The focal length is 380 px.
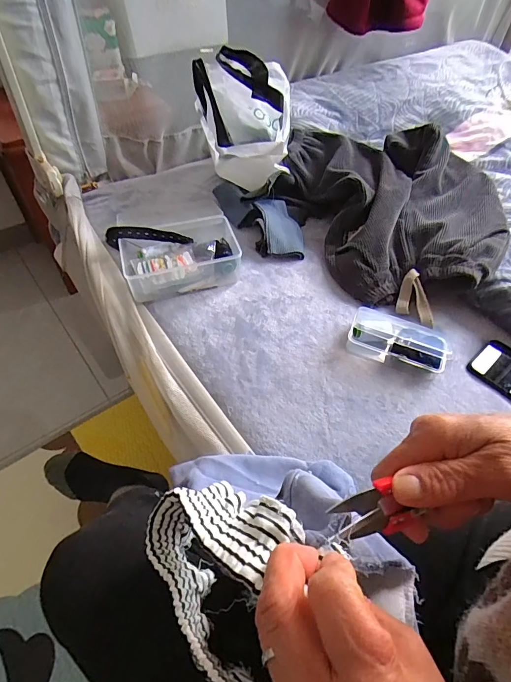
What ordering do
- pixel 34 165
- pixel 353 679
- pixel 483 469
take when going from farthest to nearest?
pixel 34 165, pixel 483 469, pixel 353 679

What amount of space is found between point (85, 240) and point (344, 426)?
49.1cm

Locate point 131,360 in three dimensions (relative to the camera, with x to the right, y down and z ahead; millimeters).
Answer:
(-174, 28, 535)

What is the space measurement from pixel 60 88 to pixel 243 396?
0.564m

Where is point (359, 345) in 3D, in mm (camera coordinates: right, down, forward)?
(140, 6, 513)

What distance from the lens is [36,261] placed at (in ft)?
4.290

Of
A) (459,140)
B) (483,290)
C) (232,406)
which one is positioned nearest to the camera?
(232,406)

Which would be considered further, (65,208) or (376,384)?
(65,208)

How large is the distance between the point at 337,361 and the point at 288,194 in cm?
35.3

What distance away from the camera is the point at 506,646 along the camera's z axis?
19.1cm

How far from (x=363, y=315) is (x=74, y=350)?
824mm

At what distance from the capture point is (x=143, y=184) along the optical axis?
74.3 centimetres

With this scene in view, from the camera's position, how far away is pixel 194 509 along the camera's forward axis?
236 millimetres

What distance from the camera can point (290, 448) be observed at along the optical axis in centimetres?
45.1

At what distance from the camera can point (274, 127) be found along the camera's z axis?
0.731 meters

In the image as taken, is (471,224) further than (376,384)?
Yes

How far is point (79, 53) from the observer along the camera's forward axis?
1.921ft

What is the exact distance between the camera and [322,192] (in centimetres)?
67.6

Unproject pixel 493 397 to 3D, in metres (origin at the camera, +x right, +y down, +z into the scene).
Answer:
(0.305, 0.072, 0.488)

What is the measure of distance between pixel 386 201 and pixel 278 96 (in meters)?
0.245

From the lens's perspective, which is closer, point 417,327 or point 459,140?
point 417,327

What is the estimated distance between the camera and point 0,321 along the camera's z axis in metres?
1.215

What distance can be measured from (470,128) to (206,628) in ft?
3.278
